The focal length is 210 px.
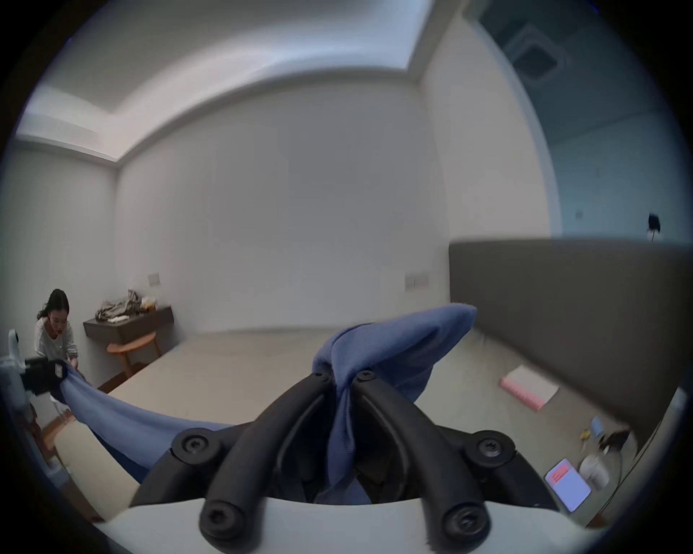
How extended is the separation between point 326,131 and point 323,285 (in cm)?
109.8

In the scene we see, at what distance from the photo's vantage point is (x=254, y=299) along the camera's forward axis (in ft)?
4.460

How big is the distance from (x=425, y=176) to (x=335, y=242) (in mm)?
805

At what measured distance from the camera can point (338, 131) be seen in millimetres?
1218

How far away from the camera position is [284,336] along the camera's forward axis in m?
1.275

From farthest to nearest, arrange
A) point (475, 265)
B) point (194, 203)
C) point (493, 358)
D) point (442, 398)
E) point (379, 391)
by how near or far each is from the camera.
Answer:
point (194, 203), point (475, 265), point (493, 358), point (442, 398), point (379, 391)

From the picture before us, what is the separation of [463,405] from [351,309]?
96.1 cm

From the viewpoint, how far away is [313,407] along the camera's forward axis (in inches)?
2.81

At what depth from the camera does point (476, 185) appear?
94.9 centimetres

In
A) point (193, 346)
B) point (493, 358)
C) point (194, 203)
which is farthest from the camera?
point (194, 203)

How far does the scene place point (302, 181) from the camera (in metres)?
1.267

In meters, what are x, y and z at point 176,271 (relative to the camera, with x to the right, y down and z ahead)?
(-1.405, -0.051, 1.311)

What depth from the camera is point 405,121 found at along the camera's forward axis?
121.5 centimetres

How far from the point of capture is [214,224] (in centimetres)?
127.9

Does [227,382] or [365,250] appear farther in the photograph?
[365,250]

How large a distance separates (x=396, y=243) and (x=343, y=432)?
1.340 meters

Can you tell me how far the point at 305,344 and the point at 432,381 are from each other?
0.732m

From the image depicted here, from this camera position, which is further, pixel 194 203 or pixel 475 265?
pixel 194 203

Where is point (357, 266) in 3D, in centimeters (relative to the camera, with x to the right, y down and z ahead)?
(6.9, -7.4, 135.4)

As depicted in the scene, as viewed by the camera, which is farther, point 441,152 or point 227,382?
point 441,152

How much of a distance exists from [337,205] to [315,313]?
2.454 feet

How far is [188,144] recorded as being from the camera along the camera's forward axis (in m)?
1.162

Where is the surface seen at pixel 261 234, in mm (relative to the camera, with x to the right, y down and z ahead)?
(-584, -291, 1305)
